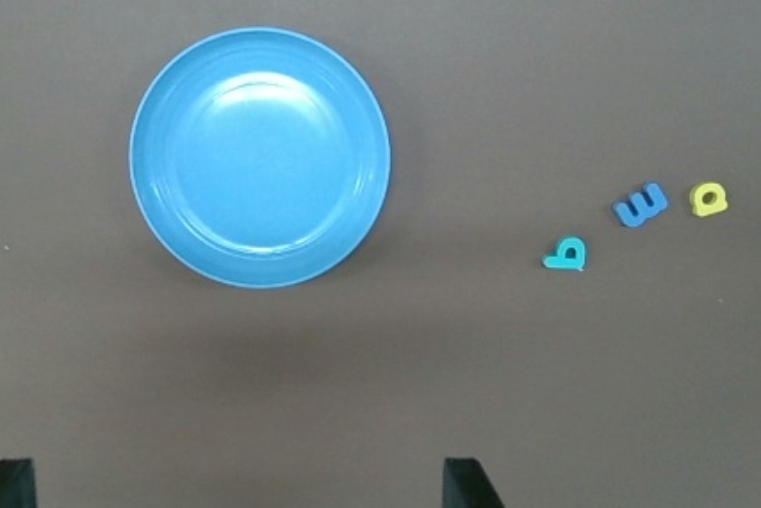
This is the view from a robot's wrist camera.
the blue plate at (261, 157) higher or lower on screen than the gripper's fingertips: higher
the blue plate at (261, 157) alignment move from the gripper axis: left by 0.009 metres, up by 0.072 metres
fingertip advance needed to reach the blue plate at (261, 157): 0.383 metres
